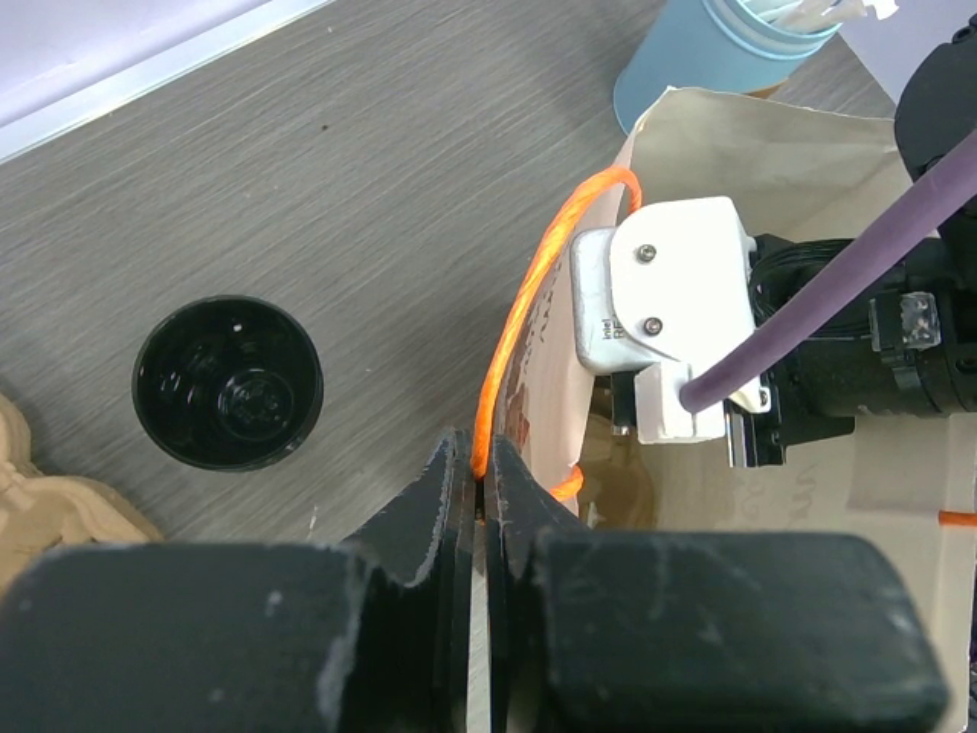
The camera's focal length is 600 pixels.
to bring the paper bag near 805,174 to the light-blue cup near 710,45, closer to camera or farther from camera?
Farther.
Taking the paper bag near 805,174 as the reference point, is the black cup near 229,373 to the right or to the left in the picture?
Left.
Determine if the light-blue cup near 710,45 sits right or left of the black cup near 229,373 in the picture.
Right.
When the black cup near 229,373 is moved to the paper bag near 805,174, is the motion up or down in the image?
Up.
